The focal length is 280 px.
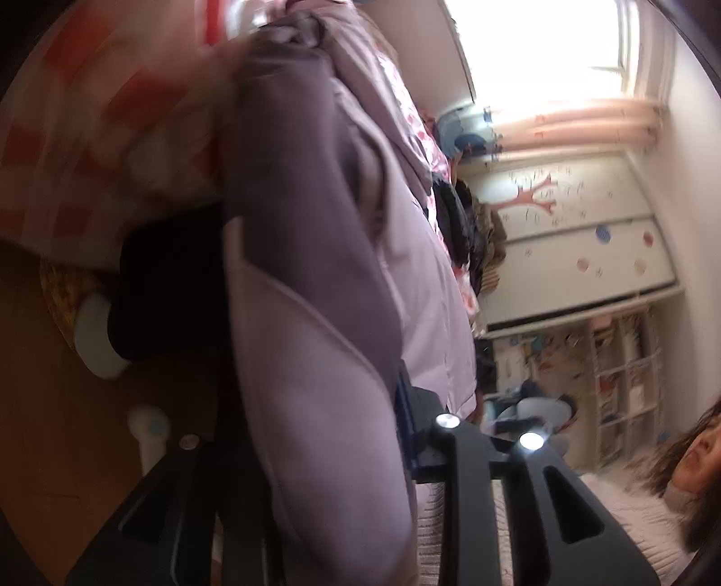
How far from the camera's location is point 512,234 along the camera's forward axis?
1.819 m

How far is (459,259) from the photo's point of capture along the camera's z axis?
3.512 feet

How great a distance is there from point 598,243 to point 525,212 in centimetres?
64.6

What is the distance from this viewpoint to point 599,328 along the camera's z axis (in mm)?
1572

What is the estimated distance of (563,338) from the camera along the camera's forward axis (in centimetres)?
187.5

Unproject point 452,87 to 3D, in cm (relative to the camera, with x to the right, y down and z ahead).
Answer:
(53.7, -126.8, 122.3)

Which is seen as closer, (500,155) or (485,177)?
(500,155)

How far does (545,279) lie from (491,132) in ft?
3.477

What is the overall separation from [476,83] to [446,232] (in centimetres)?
117.6

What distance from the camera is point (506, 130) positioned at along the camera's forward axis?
1.371 m

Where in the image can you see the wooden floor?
(54, 428)

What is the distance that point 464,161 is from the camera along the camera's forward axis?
178.3 cm

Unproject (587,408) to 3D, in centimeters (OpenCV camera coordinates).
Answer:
(188.9, 88.3, 163.9)

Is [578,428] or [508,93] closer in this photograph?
[508,93]

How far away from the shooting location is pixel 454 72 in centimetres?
110.8

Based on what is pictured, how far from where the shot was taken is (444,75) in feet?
3.726

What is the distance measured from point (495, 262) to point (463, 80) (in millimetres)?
1248

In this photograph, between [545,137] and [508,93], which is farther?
[545,137]
